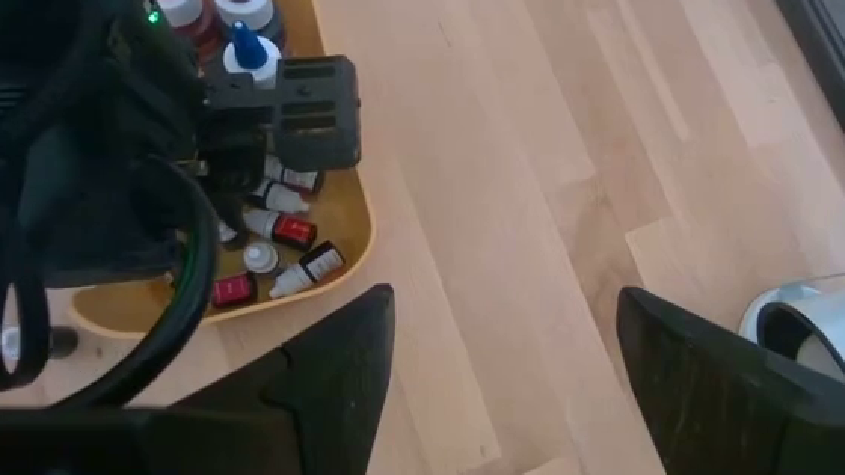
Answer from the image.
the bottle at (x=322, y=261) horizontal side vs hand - left
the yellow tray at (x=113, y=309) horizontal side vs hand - left
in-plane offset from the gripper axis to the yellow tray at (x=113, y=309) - left: 18.5 cm, then down: 6.4 cm
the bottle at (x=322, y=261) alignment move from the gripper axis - left: 10.0 cm, then down: 6.6 cm
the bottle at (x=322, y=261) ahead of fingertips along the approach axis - 17.9 cm
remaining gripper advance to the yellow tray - 11.4 cm
